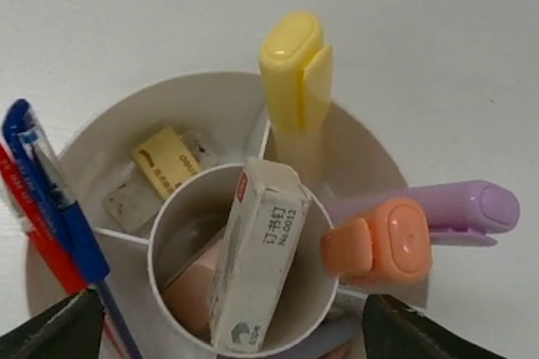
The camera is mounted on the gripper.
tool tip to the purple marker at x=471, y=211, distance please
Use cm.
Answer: 7.4 cm
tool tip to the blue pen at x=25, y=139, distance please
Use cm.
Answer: 8.3 cm
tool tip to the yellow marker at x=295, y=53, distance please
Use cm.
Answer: 7.4 cm
